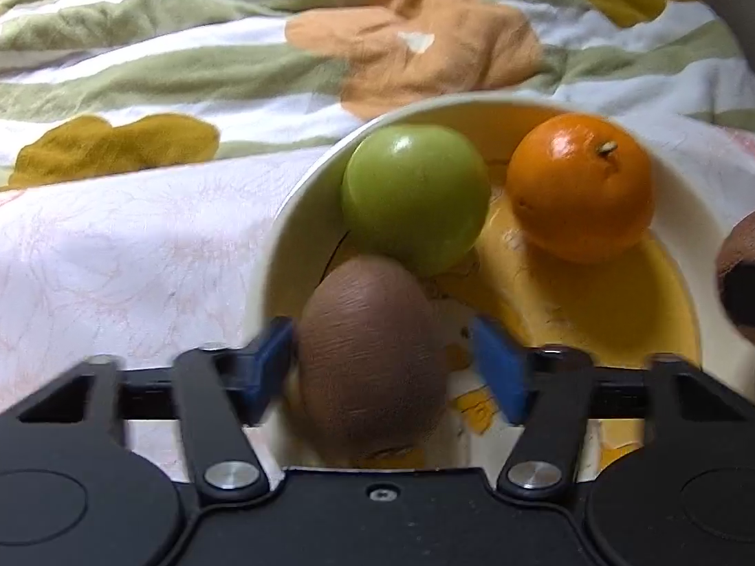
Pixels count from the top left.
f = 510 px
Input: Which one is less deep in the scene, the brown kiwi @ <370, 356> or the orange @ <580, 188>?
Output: The brown kiwi
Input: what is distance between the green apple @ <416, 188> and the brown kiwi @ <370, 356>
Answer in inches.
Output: Approximately 2.3 in
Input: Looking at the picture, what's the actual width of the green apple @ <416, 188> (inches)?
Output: Approximately 2.1 in
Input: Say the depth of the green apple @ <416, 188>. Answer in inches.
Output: Approximately 6.9 in
